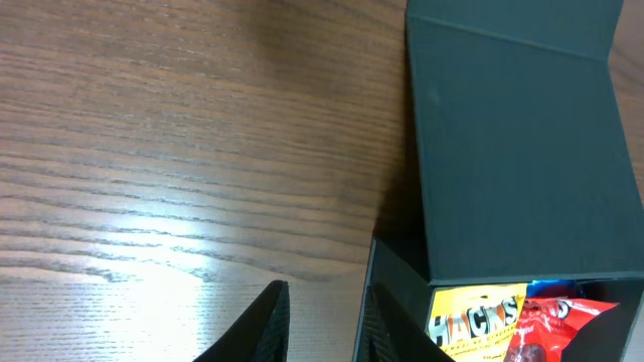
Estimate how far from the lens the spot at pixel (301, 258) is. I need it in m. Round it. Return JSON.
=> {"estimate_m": 0.25}
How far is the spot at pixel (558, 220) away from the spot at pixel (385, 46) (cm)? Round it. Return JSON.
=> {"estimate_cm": 17}
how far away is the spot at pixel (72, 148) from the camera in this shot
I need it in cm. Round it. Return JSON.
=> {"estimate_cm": 19}
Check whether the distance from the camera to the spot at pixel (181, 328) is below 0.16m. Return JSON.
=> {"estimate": false}
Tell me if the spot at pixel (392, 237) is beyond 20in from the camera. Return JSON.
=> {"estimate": false}
